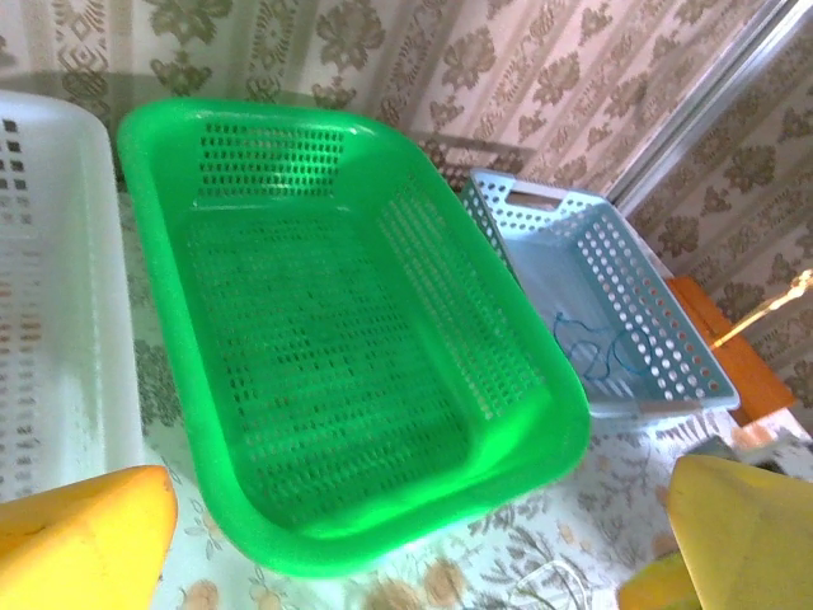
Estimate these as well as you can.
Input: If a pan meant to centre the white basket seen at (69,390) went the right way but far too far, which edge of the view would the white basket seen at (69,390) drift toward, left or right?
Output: right
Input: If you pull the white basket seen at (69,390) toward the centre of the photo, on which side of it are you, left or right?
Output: right
